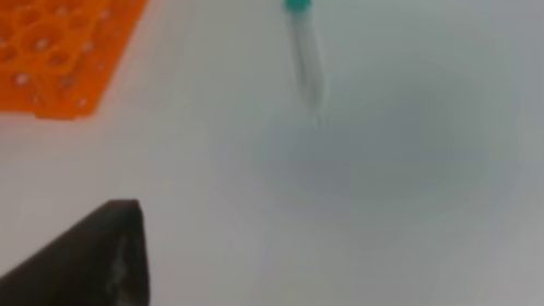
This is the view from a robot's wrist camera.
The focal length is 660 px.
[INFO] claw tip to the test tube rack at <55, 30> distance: 0.397 meters
